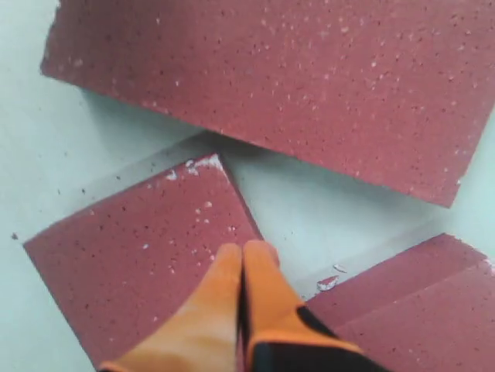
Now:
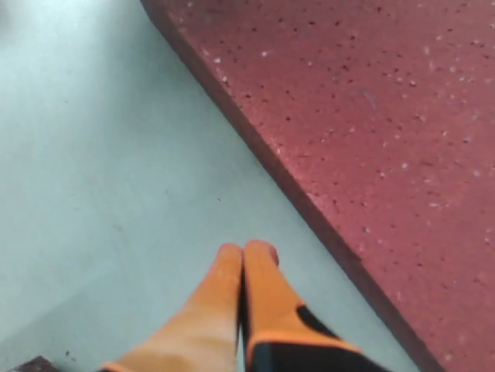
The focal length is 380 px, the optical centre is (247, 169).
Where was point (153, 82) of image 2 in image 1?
out of view
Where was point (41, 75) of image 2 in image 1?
out of view
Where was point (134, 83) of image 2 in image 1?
out of view
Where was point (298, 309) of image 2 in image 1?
on the gripper
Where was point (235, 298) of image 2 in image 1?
on the gripper
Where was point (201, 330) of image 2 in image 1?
on the gripper
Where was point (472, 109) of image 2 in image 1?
out of view
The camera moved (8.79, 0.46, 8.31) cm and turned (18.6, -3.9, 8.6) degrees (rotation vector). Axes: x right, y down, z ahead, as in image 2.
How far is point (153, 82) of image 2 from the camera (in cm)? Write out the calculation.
In image 1: out of view, so can't triangulate
Depth by eye ~ 18.2 cm
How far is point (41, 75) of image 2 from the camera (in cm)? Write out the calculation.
In image 1: out of view, so can't triangulate
Depth by eye ~ 18.5 cm
